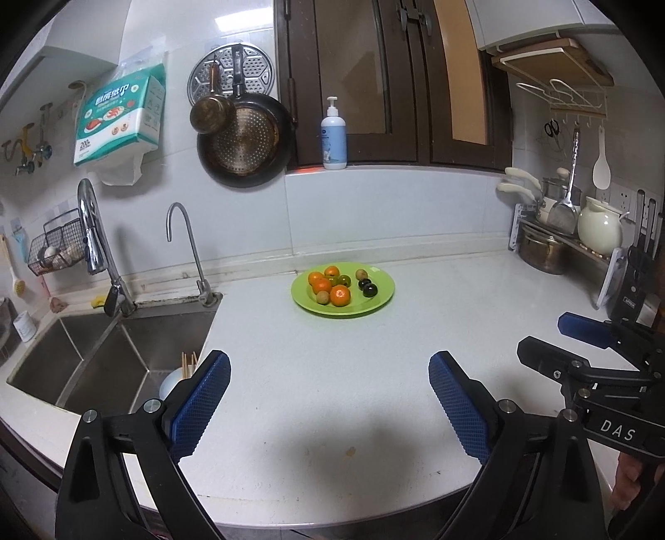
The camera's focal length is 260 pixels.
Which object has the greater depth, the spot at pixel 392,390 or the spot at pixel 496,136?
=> the spot at pixel 496,136
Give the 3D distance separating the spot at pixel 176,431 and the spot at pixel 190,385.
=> 2.2 centimeters
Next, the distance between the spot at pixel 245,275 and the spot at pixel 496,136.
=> 89.3 centimeters
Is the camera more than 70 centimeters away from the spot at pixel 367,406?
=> nope
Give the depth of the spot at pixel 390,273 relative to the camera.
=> 61.2 centimeters
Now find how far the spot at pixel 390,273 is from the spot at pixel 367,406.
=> 37.8 centimeters
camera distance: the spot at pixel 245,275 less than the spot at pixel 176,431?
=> nope
